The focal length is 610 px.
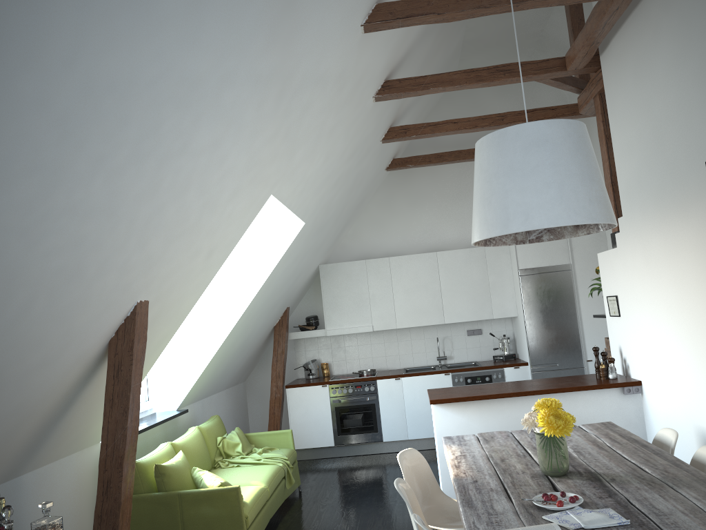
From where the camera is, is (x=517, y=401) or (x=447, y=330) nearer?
(x=517, y=401)

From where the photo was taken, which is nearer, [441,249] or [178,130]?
[178,130]

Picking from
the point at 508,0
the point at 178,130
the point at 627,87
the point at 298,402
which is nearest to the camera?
the point at 178,130

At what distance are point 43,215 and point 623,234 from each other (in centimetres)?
424

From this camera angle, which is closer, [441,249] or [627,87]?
[627,87]

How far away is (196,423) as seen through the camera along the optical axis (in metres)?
6.27

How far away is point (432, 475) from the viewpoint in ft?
12.6

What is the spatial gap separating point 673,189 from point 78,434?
162 inches

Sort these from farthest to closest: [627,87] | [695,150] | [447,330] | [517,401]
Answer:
1. [447,330]
2. [517,401]
3. [627,87]
4. [695,150]

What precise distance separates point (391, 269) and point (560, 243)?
205cm

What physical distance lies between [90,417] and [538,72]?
4.29m

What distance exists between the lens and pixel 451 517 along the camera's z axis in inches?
144

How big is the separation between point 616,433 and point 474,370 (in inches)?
140

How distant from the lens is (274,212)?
5.09 m

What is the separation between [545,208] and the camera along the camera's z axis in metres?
2.73

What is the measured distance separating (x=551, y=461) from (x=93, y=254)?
7.66ft

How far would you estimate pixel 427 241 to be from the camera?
26.8ft

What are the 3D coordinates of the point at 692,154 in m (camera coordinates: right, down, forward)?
(2.01, -0.66, 3.62)

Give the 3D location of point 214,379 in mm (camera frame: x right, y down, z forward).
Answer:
(-1461, 1200, 6431)

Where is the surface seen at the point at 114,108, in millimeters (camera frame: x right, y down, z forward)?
(-862, -565, 2213)

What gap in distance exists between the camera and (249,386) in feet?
27.0

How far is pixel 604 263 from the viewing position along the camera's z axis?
544 cm

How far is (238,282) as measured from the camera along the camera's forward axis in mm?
5834
